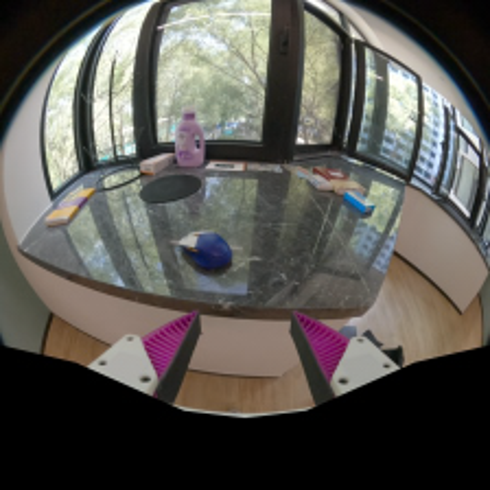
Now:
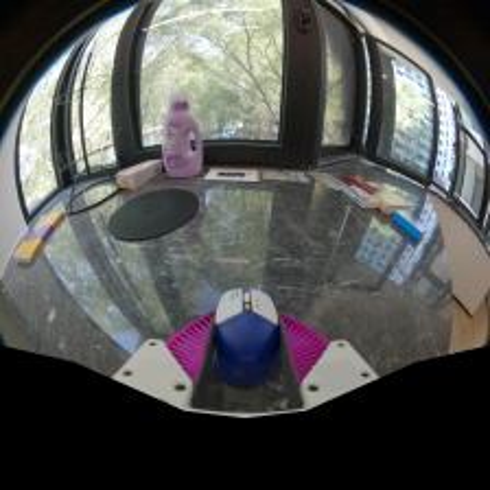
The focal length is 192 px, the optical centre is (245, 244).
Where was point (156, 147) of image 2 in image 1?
[170, 144]
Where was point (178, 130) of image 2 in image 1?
[187, 133]
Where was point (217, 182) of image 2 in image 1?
[214, 171]
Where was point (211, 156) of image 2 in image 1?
[211, 152]
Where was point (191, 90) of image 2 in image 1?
[196, 101]
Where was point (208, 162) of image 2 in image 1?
[209, 157]
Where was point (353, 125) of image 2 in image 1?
[335, 126]
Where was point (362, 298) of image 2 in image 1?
[291, 232]
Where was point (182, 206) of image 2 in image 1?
[190, 185]
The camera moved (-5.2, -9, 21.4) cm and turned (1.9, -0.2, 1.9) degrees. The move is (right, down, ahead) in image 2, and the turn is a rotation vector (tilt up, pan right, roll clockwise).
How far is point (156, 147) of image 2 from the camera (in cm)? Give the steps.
In image 1: (170, 144)
Lens distortion: too large to triangulate
Estimated depth: about 59.2 cm
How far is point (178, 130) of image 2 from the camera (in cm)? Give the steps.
In image 1: (187, 133)
Lens distortion: too large to triangulate
Estimated depth: about 44.1 cm
